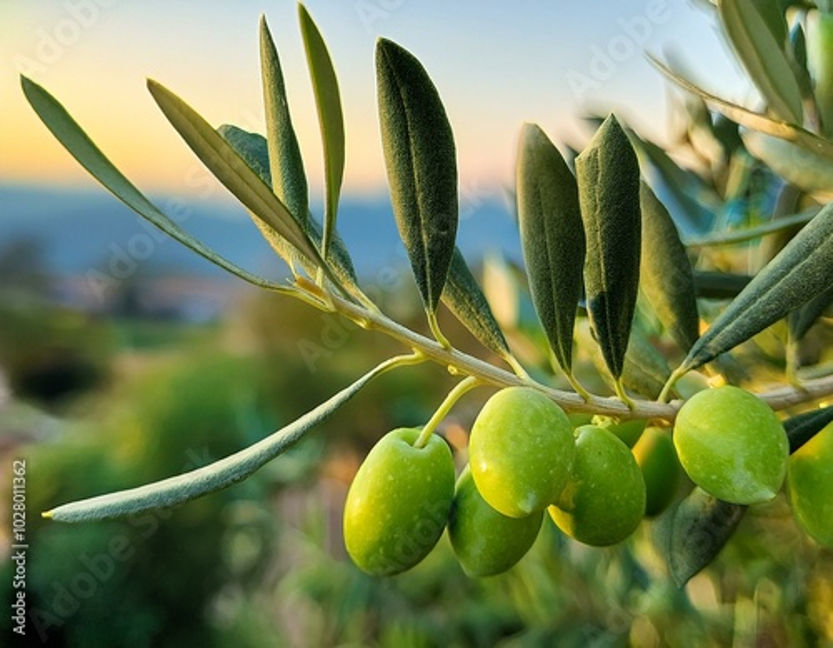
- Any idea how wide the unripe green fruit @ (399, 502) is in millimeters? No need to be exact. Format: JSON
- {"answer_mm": 16}
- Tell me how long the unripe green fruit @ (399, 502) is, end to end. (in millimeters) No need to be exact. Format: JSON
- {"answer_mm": 23}
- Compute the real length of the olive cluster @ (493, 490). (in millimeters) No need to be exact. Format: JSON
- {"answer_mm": 50}
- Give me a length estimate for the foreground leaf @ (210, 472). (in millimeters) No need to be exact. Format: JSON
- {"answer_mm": 59}
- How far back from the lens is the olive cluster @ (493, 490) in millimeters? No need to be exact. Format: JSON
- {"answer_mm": 206}
